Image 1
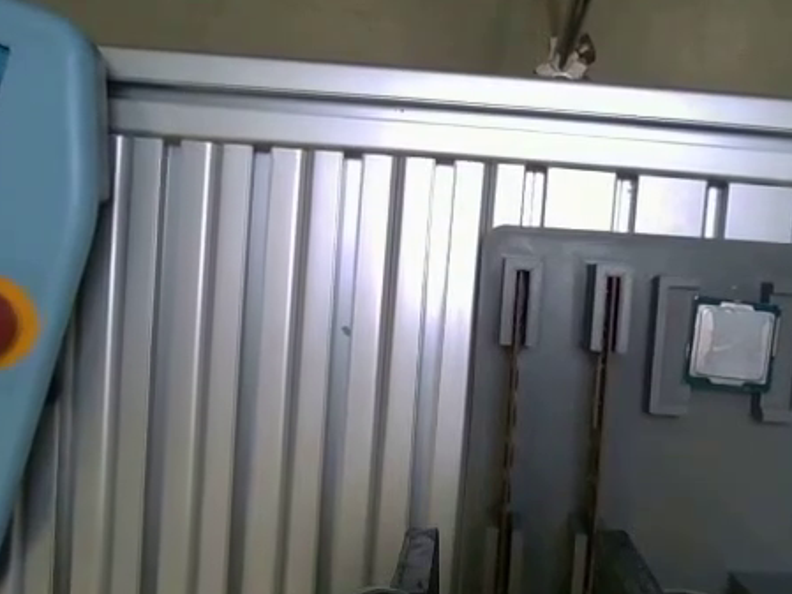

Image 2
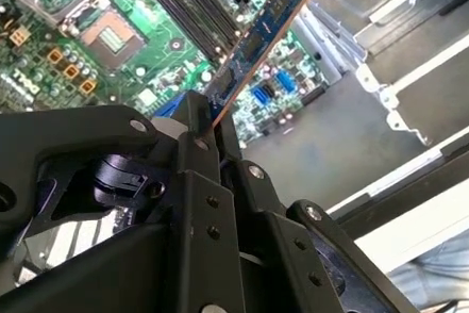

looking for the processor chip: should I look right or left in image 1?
right

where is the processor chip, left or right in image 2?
left

